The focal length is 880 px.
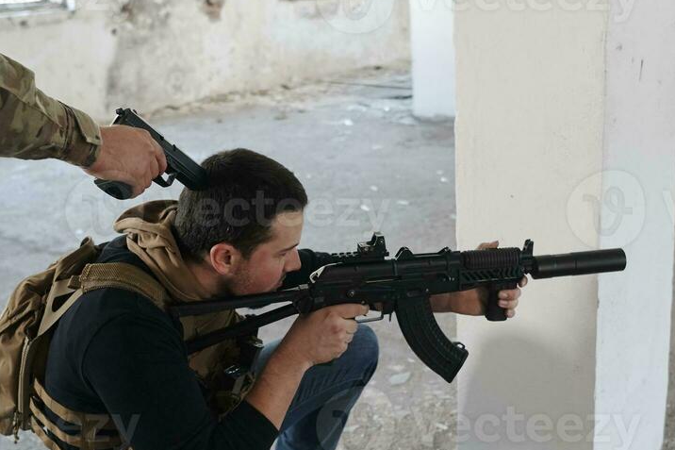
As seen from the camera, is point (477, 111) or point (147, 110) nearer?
point (477, 111)

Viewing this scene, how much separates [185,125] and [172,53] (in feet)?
2.59

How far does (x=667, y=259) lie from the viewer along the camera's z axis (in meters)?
1.93

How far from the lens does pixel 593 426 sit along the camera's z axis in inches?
70.3

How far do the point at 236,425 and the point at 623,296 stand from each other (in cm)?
86

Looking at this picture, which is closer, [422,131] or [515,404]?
[515,404]

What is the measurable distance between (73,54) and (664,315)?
541 centimetres

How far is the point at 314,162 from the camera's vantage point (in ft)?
17.8

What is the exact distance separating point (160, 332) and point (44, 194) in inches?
151

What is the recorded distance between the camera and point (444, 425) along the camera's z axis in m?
2.43

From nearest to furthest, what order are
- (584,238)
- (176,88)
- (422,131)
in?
(584,238), (422,131), (176,88)

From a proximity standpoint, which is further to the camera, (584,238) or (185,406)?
(584,238)

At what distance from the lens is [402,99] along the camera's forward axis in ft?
24.3

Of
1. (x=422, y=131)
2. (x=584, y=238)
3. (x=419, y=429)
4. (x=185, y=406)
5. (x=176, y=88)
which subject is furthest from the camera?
(x=176, y=88)

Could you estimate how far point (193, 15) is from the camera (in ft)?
24.0

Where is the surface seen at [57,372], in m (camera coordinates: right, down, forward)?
(-0.42, 0.23, 1.39)

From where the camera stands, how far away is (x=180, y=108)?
7.33 m

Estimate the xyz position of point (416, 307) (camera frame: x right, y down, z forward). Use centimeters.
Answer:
(14, 14, 153)

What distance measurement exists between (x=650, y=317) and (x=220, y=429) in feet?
3.38

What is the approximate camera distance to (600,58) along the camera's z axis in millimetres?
1576

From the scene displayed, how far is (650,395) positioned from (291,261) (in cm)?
99

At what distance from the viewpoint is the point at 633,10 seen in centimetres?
161

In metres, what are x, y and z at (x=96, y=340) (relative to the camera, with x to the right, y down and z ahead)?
(-0.35, 0.17, 1.32)
